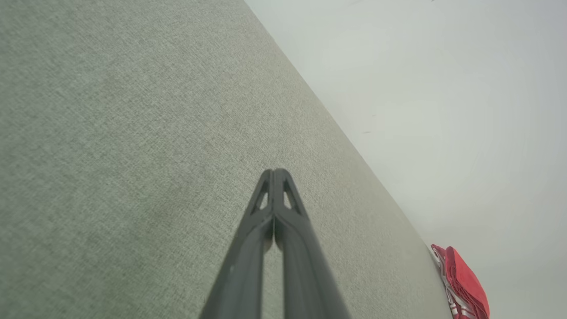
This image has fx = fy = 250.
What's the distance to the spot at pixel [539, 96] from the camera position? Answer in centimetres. About 55.0 centimetres.
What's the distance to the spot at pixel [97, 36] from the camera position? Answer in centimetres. About 15.2 centimetres.
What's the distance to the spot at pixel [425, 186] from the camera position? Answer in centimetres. About 72.4 centimetres.
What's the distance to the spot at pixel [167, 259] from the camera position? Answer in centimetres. About 13.0 centimetres.
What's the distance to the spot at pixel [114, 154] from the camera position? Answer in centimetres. About 13.1 centimetres.
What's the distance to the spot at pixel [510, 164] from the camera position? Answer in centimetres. About 64.6 centimetres.
